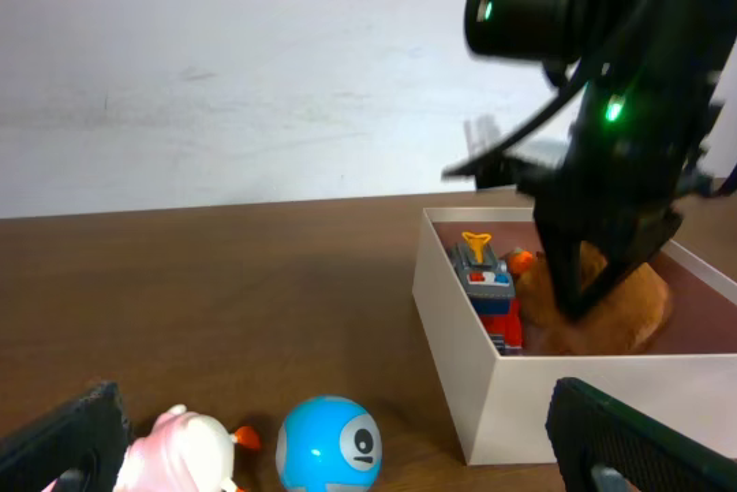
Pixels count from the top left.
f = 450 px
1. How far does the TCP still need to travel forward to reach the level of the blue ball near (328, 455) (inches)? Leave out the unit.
3.3
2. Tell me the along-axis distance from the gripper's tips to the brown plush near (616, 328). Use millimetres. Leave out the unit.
173
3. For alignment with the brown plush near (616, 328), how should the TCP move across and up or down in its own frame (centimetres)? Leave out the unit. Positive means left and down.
[-18.6, 10.9]
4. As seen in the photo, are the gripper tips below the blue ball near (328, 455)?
no
